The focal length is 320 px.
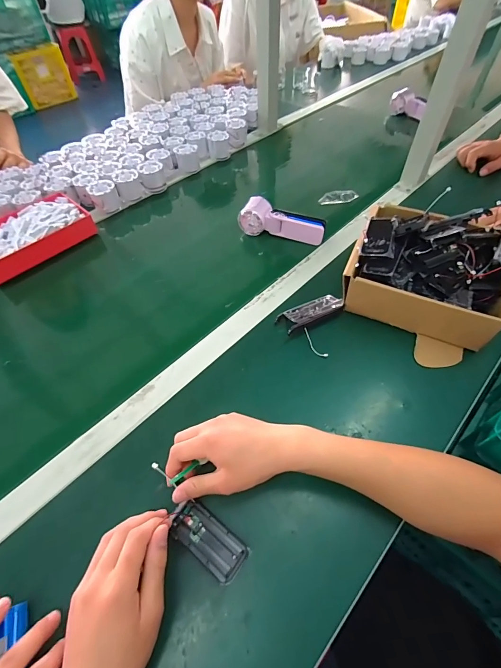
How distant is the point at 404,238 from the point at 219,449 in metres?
0.404

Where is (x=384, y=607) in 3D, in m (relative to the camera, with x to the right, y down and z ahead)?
(0.165, 0.336, 0.396)

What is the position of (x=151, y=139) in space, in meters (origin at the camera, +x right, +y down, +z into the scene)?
(-0.250, -0.494, 0.814)

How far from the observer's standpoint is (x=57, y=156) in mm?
770

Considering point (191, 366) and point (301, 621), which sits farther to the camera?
point (191, 366)

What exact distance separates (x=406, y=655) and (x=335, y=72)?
5.575 feet

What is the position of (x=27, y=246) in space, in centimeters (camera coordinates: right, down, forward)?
(-40.7, -16.0, 58.7)

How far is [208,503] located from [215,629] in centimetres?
10.4

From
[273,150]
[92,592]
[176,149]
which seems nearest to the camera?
[92,592]

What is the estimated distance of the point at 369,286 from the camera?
452 millimetres

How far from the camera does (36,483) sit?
14.76 inches

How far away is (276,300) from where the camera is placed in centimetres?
53.4

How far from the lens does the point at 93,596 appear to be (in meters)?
0.255

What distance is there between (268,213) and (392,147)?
713 millimetres

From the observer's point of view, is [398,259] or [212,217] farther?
[212,217]

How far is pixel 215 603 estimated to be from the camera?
305 millimetres

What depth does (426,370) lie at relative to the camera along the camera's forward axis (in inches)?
17.89

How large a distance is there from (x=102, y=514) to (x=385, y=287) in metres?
0.456

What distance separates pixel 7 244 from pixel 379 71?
61.21 inches

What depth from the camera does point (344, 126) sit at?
1.035m

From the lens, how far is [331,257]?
0.596 meters

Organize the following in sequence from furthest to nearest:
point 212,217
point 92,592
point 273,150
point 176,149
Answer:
point 273,150, point 212,217, point 176,149, point 92,592

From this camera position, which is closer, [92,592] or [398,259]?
[92,592]
